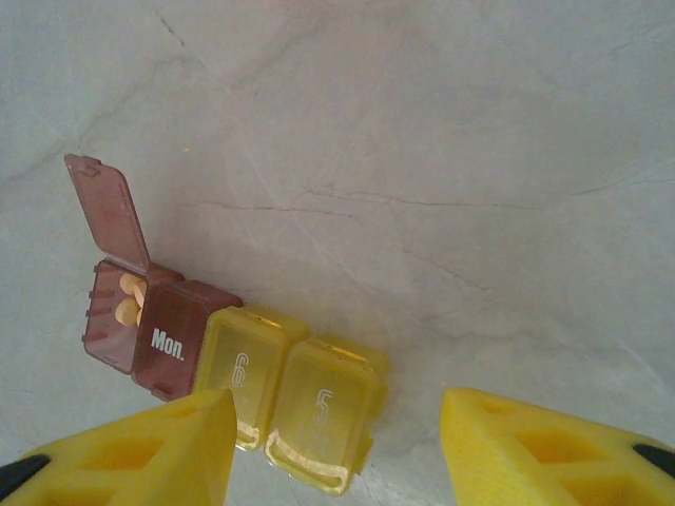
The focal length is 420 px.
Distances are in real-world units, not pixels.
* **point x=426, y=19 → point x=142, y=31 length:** 12 cm
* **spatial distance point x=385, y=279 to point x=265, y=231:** 5 cm
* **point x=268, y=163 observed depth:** 15 cm
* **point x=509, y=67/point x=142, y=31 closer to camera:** point x=509, y=67
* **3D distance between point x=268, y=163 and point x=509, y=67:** 8 cm
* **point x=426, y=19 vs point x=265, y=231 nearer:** point x=426, y=19
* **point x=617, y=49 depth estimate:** 11 cm
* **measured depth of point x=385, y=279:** 14 cm
